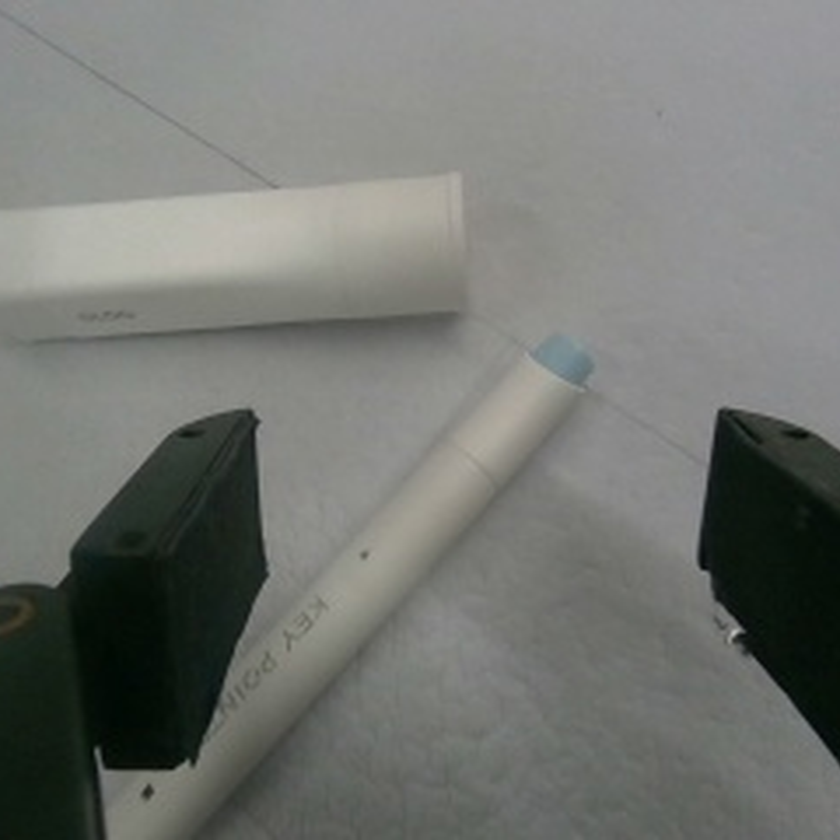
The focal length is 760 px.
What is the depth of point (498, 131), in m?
0.159
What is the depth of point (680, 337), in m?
0.142
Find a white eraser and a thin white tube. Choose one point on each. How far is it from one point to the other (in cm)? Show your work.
White eraser: pixel (330, 253), depth ≈ 12.9 cm
Thin white tube: pixel (285, 670), depth ≈ 11.7 cm
Offset in the image plane ≈ 6.7 cm
Depth offset = 12.9 - 11.7 = 1.2 cm
Straight-line distance = √(offset in the image plane² + depth offset²) = √(6.7² + 1.2²) = 6.8 cm
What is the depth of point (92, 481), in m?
0.141
